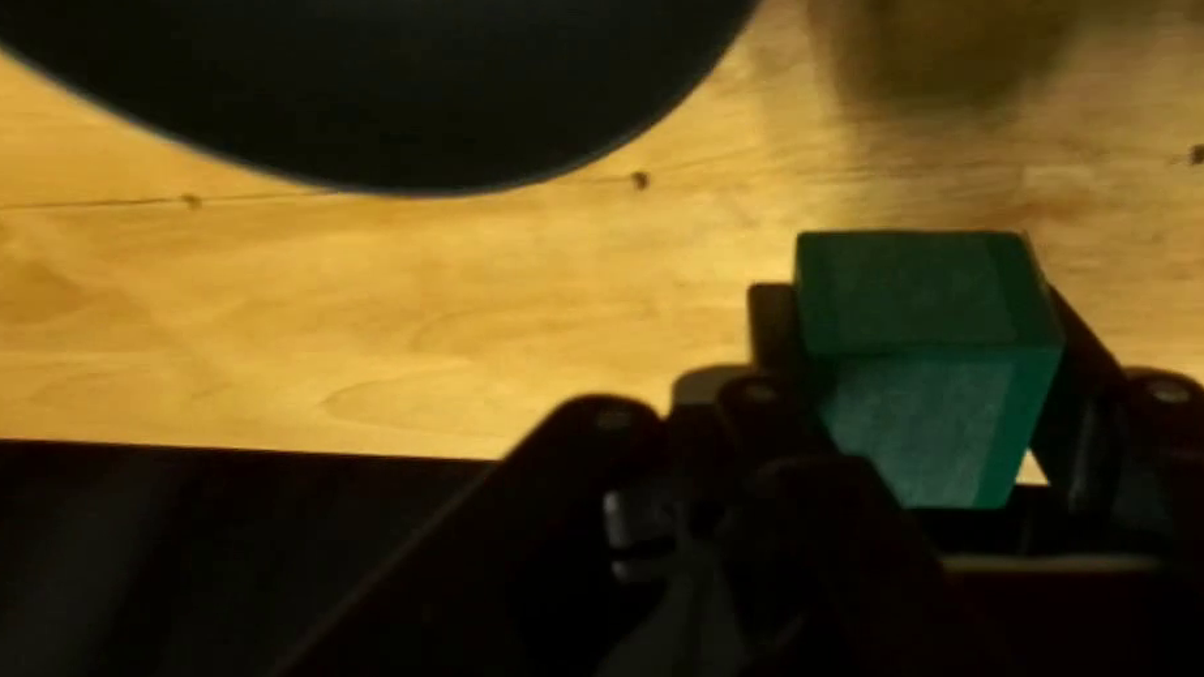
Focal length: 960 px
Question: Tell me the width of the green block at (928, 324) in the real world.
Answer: The green block at (928, 324): about 1.4 inches.

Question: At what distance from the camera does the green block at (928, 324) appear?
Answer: Depth: 5.6 inches.

